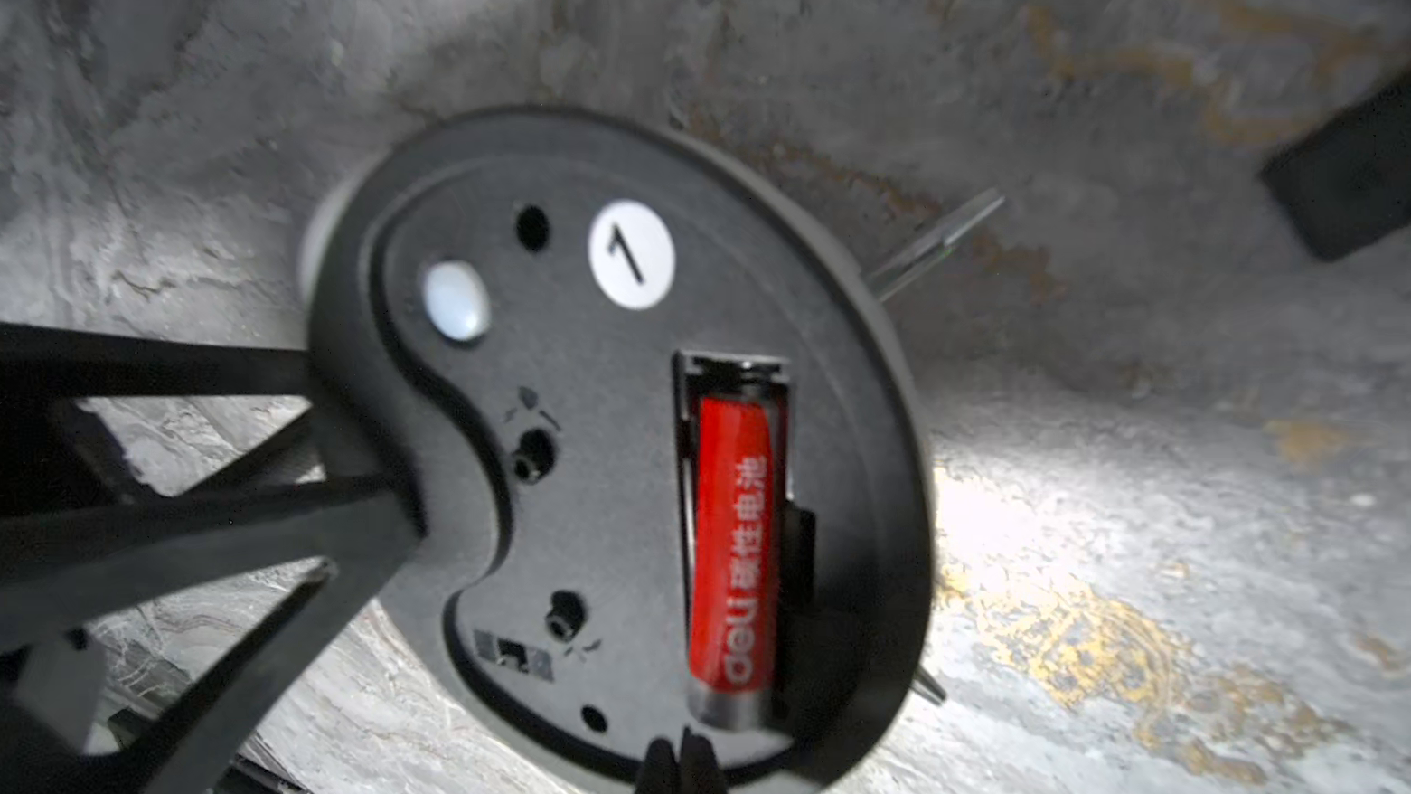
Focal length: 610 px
Question: How much distance separates the camera from the red battery?
Answer: Around 9 centimeters

Question: Determine whether the red battery is narrower than 3 centimeters. (yes/no)
Answer: Yes

Question: How long is the red battery?
Answer: Around 5 centimeters

